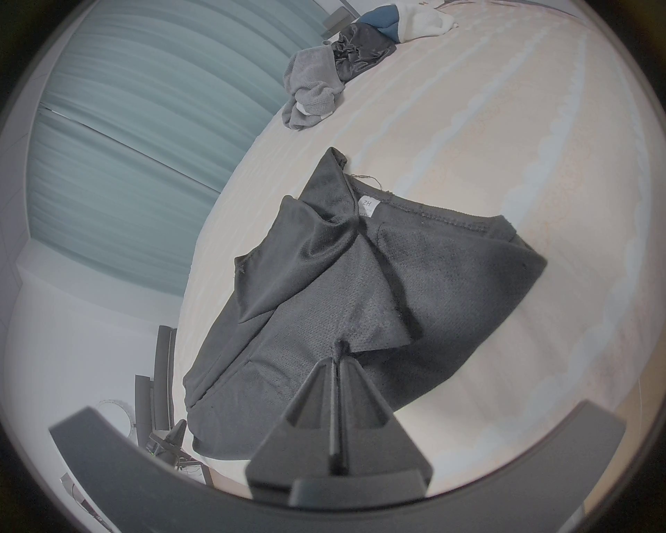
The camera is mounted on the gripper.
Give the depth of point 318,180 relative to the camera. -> 0.181 m.
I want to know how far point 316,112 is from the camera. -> 0.265 m.
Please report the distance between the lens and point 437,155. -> 0.111 m.
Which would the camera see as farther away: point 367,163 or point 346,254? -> Point 367,163.
